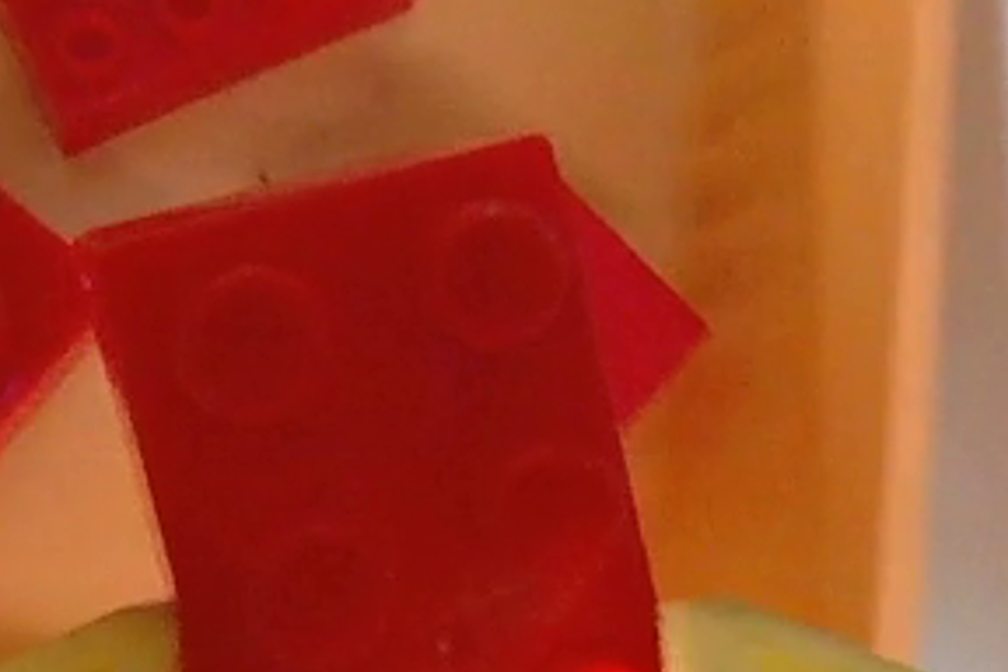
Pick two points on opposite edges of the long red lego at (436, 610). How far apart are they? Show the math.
Actual size ~ 3.1 cm
Edge pixels: (185, 663), (648, 567)
Size in the image = sqrt((648 - 185)**2 + (663 - 567)**2) = 473 px
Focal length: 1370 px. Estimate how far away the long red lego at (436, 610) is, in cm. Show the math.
Depth = focal length * actual size / size in the image = 1370 * 3.1 / 473 = 9.0 cm
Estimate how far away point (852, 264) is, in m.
0.182
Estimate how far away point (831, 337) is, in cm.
18.2
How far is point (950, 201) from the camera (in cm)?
19.4
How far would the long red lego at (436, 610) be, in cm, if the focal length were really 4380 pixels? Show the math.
Depth = focal length * actual size / size in the image = 4380 * 3.1 / 473 = 28.7 cm
